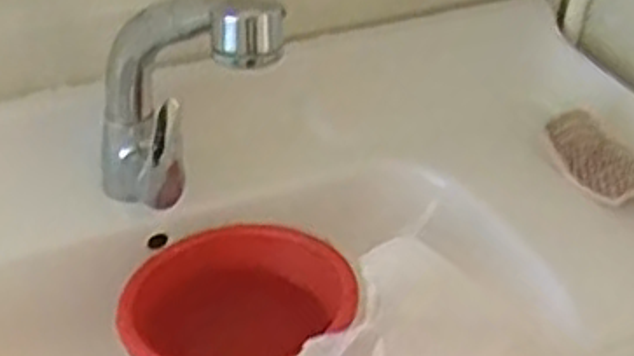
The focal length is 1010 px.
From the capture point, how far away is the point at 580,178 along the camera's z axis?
3.238ft

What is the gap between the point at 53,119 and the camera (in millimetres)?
925

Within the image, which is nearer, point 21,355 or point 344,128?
point 21,355

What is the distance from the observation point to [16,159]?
3.002ft

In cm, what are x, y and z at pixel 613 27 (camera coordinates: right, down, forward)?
(31.7, -16.1, 109.8)

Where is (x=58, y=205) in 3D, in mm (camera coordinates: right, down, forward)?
(-236, 25, 918)

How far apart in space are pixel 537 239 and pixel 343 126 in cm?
21.7

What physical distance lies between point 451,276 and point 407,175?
0.555m

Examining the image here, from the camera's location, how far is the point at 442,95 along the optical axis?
3.375 ft

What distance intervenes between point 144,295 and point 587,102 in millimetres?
512

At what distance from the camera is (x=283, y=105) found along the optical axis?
0.990m

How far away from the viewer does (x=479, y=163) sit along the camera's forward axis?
101.7 centimetres

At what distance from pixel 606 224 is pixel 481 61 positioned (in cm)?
21.3

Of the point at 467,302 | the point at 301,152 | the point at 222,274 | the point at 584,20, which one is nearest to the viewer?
the point at 467,302

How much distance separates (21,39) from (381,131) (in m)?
0.354

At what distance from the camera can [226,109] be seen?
0.949m

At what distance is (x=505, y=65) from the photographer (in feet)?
3.520

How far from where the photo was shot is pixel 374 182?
1.016 m

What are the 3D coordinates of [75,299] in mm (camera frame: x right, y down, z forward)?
(-217, 109, 905)

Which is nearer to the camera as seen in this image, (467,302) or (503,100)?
(467,302)

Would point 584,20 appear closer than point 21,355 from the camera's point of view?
No

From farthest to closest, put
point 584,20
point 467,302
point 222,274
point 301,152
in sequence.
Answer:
point 584,20 > point 301,152 > point 222,274 > point 467,302

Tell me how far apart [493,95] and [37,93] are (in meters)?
0.452
